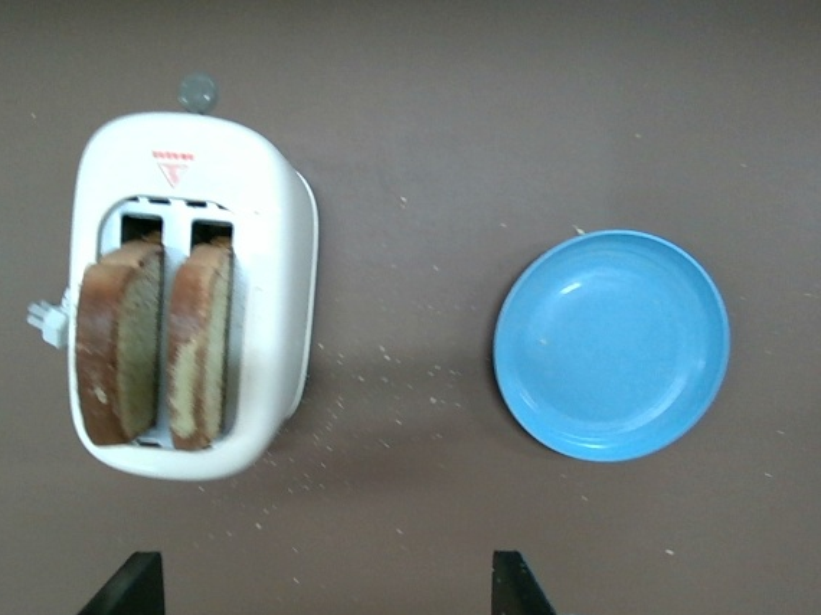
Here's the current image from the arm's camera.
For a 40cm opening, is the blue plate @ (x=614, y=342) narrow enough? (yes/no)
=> yes
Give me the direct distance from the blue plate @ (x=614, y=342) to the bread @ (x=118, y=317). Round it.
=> 40cm
